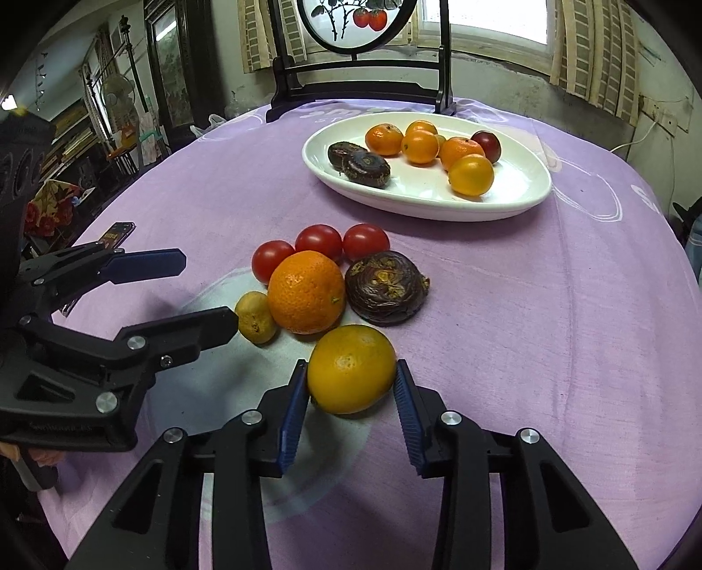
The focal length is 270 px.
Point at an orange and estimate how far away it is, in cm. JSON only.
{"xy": [306, 287], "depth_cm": 12.8}
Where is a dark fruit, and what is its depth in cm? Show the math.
Pixel: (386, 287)
Opposite edges: (358, 261), (412, 315)
Span in pixels = √((412 − 358)² + (315 − 261)²) = 76 px
Actual span ≈ 4.3 cm
Distance from the camera = focal length × actual span / span in pixels = 270 × 4.3 / 76 = 15.3 cm
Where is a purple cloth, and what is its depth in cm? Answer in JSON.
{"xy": [559, 319], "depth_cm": 13.8}
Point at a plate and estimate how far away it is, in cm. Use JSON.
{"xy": [400, 198], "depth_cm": 16.4}
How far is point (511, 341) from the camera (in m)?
0.136
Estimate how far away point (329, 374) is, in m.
0.103
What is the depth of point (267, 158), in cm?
30.7
